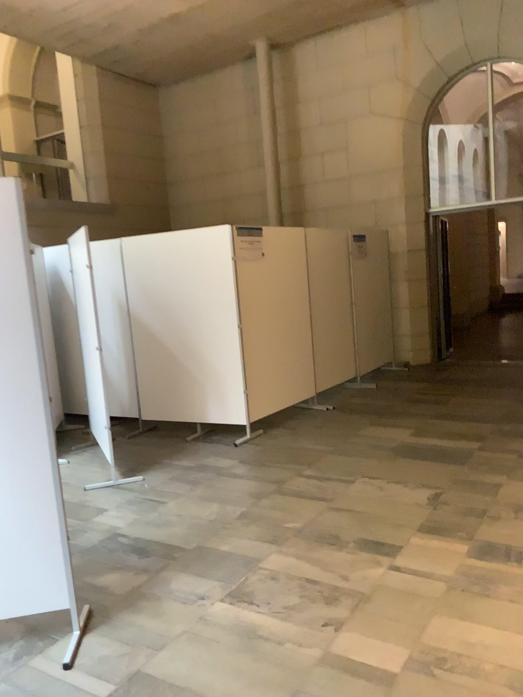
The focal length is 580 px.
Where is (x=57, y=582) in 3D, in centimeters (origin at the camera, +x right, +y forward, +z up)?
(-88, 248, -101)

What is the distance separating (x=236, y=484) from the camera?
4.14m

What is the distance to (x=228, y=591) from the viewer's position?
273 cm

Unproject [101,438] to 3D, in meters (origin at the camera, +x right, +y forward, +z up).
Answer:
(-1.19, 4.25, -0.67)

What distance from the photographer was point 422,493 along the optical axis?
3705 mm

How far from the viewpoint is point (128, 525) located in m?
3.57

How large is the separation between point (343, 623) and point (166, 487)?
81.1 inches

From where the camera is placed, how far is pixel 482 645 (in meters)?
2.23

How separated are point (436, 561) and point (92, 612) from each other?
65.1 inches

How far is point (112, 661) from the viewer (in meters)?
2.30

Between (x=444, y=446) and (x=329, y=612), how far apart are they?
7.80ft

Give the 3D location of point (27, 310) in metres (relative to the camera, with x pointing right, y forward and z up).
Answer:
(-0.95, 2.33, 0.15)

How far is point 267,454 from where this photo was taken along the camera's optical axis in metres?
4.79

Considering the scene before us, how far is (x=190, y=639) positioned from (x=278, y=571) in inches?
24.3

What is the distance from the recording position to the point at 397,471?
162 inches

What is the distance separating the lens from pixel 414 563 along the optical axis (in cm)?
285
